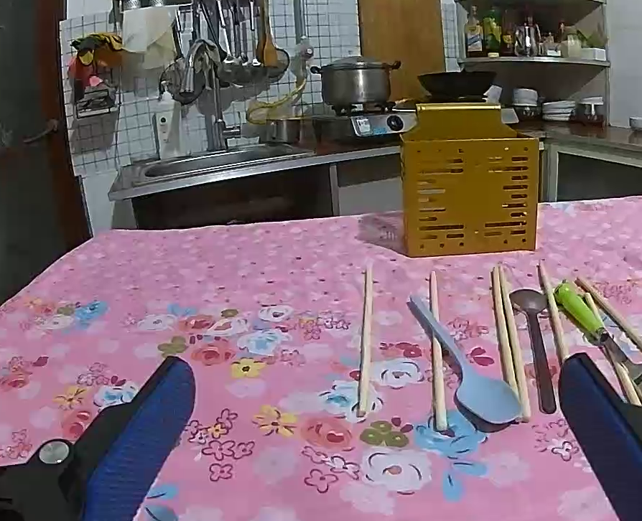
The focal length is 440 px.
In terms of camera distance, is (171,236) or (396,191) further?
(396,191)

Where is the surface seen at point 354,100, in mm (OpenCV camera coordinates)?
(105, -535, 1420)

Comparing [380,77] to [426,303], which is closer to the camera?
[426,303]

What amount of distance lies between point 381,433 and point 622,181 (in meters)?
1.452

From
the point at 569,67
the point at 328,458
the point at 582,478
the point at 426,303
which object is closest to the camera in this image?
the point at 582,478

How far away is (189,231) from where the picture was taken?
2.151 ft

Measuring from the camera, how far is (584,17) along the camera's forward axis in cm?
162.1

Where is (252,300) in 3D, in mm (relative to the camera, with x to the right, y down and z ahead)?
(-66, 38, 420)

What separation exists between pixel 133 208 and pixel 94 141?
2.057 feet

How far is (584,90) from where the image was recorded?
69.82 inches

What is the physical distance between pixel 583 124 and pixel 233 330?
1.928 m

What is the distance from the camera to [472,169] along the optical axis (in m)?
0.445

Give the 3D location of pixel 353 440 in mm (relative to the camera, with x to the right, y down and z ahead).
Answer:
(16, 102, 236)

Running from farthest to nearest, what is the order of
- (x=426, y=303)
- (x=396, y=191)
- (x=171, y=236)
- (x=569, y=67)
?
(x=569, y=67), (x=396, y=191), (x=171, y=236), (x=426, y=303)

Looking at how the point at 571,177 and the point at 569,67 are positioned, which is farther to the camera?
the point at 569,67

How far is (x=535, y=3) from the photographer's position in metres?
1.654

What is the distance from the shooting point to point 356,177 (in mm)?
1309

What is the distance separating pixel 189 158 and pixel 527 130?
1250 millimetres

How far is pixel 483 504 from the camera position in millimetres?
179

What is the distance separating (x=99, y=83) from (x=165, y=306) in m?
1.317

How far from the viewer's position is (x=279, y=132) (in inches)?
62.03

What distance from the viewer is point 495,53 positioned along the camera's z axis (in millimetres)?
1781

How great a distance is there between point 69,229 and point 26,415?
1.498 meters
